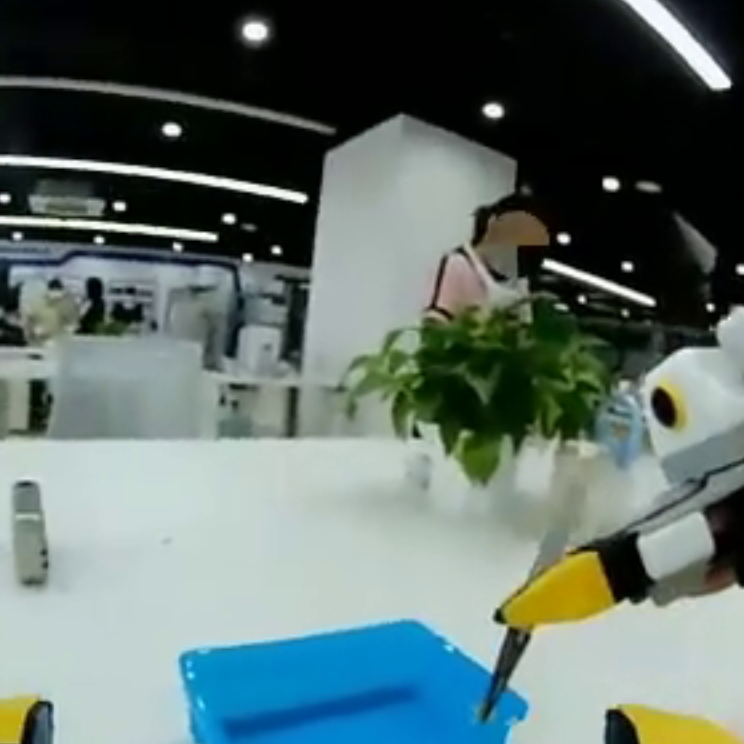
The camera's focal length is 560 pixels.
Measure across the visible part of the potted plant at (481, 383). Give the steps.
True span ≈ 21.2 cm
Edge pixels: (451, 320), (516, 457)
Apparent span = sqrt((516 - 451)^2 + (457 - 320)^2) = 152 px
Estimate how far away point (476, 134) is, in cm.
336.7
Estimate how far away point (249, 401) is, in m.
3.793
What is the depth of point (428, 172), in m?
3.053
